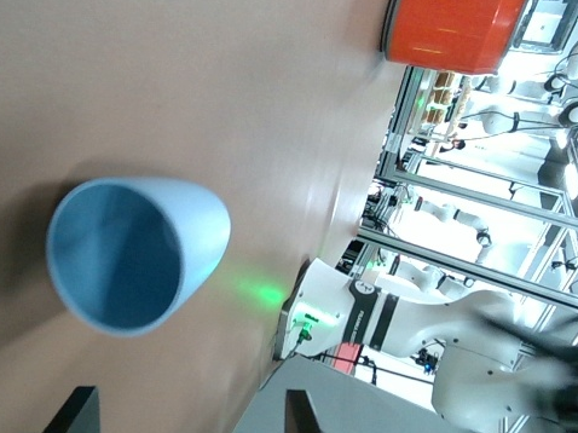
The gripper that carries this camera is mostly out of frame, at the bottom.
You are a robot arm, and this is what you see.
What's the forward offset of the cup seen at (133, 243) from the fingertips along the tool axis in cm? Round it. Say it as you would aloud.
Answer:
ten centimetres
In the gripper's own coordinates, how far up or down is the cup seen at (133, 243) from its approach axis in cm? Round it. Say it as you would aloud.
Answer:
up by six centimetres
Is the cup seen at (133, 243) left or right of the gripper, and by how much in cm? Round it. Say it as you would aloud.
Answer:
left by four centimetres
